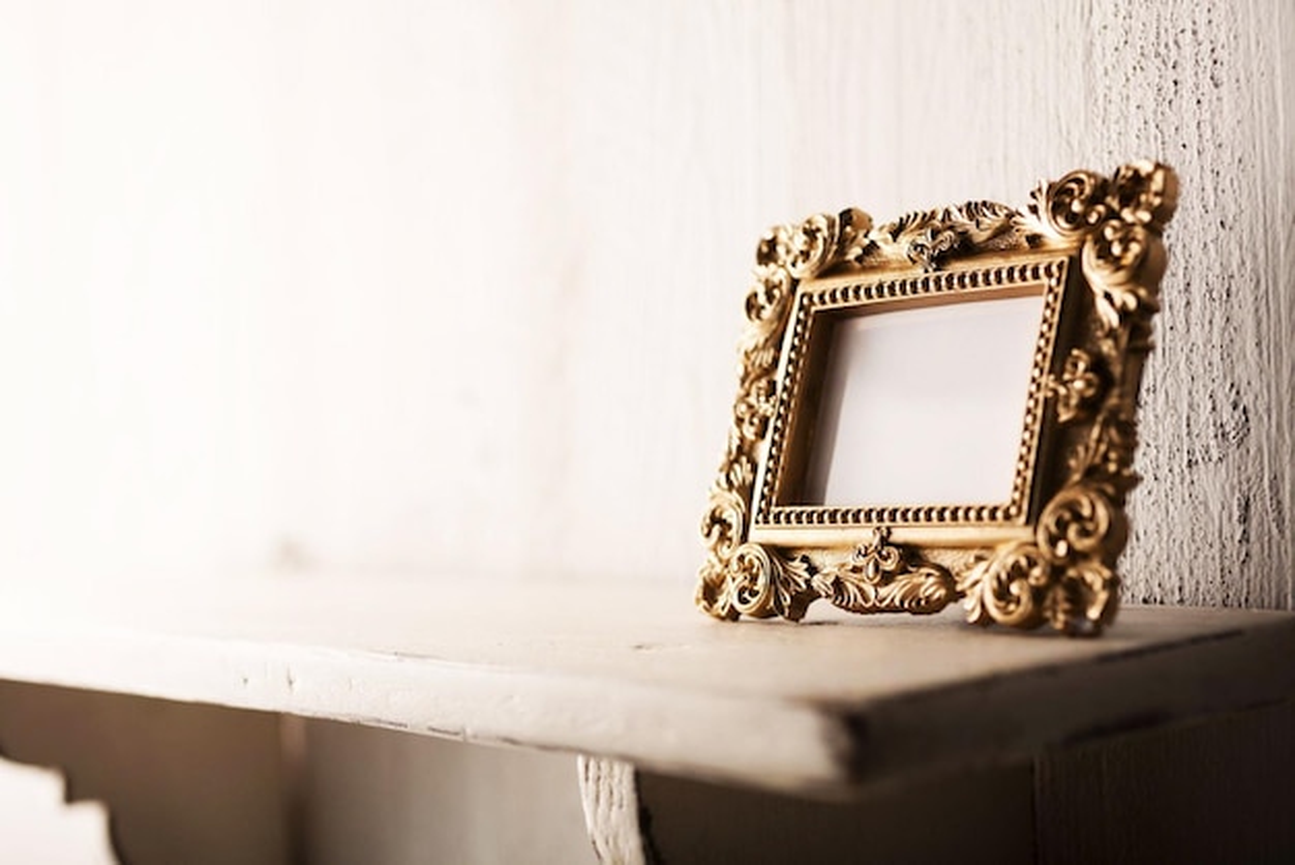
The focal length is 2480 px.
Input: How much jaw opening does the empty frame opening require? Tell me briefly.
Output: Maybe 73 millimeters.
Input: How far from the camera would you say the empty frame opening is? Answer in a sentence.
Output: It's roughly 582 millimeters from the lens.
